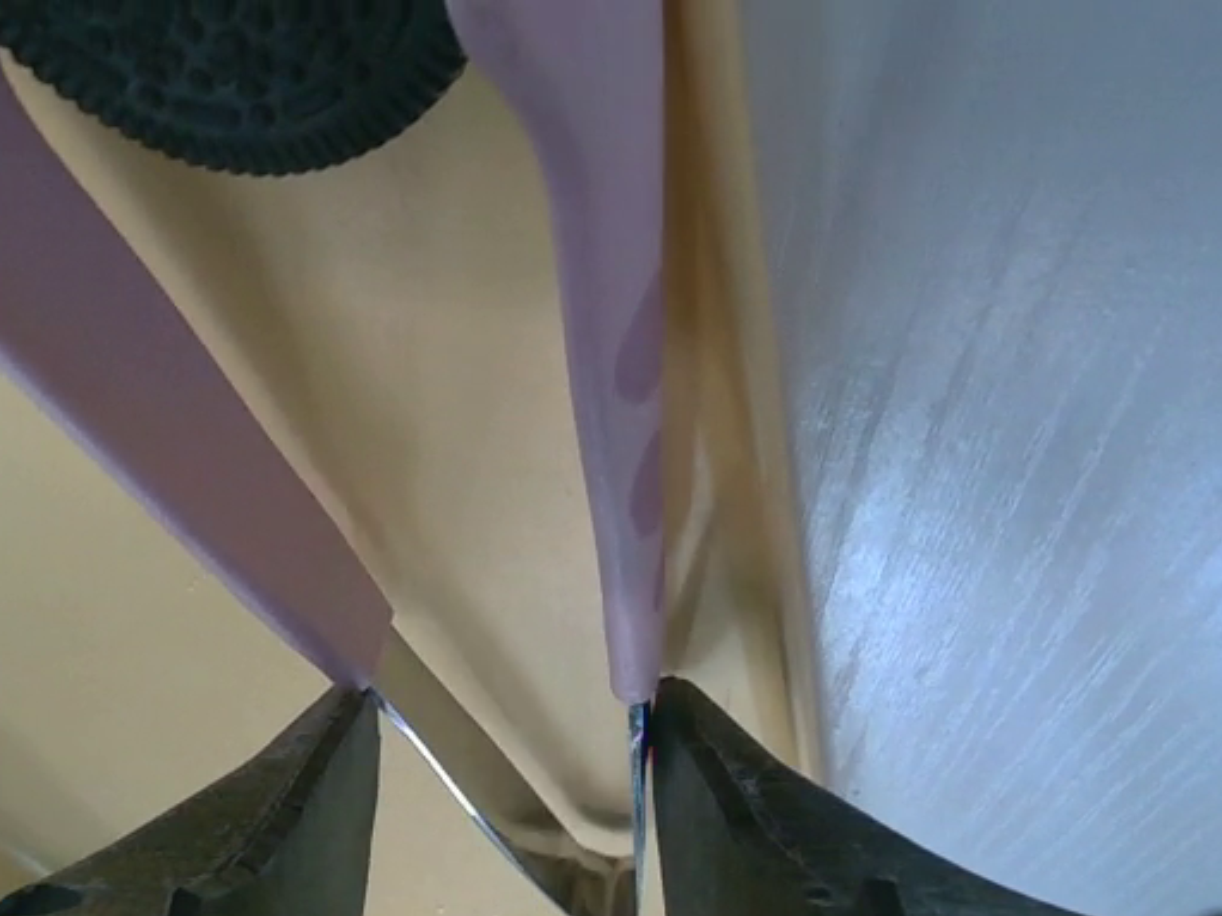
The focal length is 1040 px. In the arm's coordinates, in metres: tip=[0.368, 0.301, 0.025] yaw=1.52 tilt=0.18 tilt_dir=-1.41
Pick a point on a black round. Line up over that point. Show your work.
Black round: pixel (254, 84)
Where the gripper would land: (527, 641)
Offset right in the picture ~ -0.022 m
Offset up in the picture ~ 0.086 m
Picture right, in the arm's axes = (cos(yaw), sin(yaw)) = (cos(1.52), sin(1.52)) = (0.051, 0.999)
Picture up, in the arm's axes = (-sin(yaw), cos(yaw)) = (-0.999, 0.051)
Move = offset right * picture right + offset up * picture up = -0.022 * (0.051, 0.999) + 0.086 * (-0.999, 0.051) = (-0.087, -0.018) m
New position = tip + move = (0.368, 0.301) + (-0.087, -0.018) = (0.281, 0.283) m
Distance to move = sqrt((-0.087)**2 + (-0.018)**2) = 0.089 m
Already lined up (within 0.02 m)? 0.089 >= 0.02, so no
